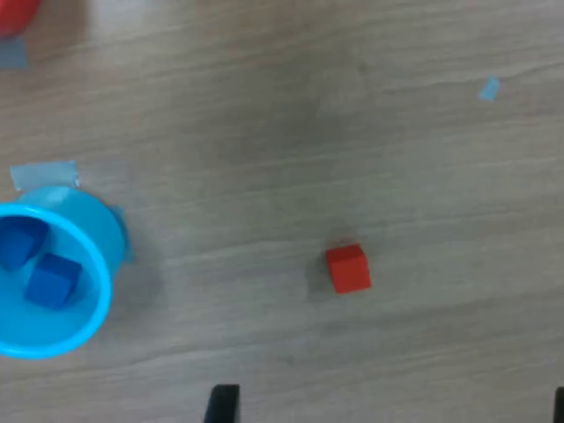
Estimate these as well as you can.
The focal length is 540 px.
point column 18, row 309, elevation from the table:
3.6 centimetres.
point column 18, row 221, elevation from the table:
2.2 centimetres.
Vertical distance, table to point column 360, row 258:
2.5 centimetres.
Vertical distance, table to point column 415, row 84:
0.0 centimetres.
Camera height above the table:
36.8 centimetres.
